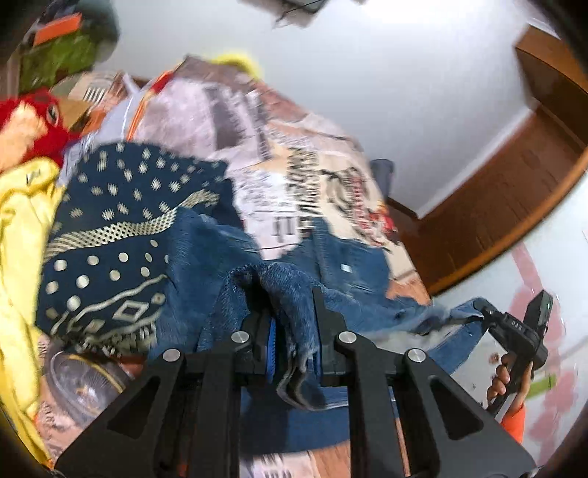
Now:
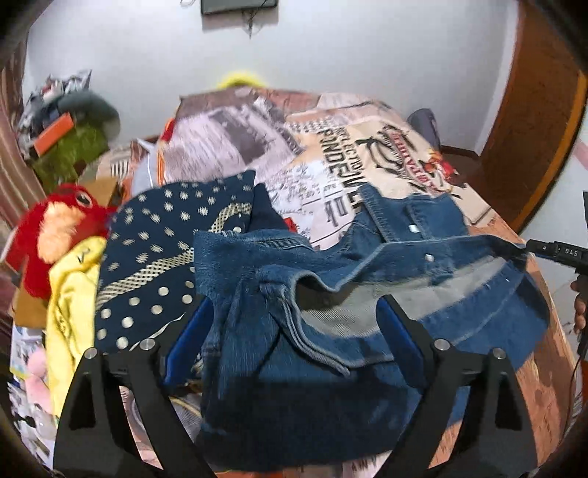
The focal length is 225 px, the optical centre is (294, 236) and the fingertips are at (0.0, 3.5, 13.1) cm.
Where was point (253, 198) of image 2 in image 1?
[221, 190]
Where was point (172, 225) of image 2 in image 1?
[142, 189]
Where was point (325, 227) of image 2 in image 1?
[270, 239]
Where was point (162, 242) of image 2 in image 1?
[129, 204]
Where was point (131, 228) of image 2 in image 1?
[101, 176]
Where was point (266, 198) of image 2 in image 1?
[230, 194]
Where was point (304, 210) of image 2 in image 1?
[255, 216]
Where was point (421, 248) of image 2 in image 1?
[350, 288]
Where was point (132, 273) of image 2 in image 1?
[95, 228]
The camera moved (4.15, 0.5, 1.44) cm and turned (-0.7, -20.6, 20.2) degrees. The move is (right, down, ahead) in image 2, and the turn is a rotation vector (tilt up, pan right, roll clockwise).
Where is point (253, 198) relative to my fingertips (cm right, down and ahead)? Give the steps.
Match in image 1: (221, 190)
Lens distortion: too large to triangulate
Depth by eye ≈ 26.3 cm
Right of the camera ≈ -5.0 cm
Down from the camera ≈ -4.6 cm
Offset = (right, down, depth) - fingertips = (-5.0, -4.6, 26.3) - (0.0, 3.5, 13.1) = (-5.0, -8.1, 13.2) cm
If I closed now, would that point be between the fingertips? no
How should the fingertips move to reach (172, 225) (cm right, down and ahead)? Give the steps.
Match in image 1: (142, 189)
Lens distortion: too large to triangulate
Depth by eye ≈ 21.2 cm
Right of the camera ≈ -12.8 cm
Down from the camera ≈ -1.2 cm
Offset = (right, down, depth) - fingertips = (-12.8, -1.2, 21.2) - (0.0, 3.5, 13.1) = (-12.8, -4.7, 8.1) cm
If I closed now, would that point be between the fingertips? no
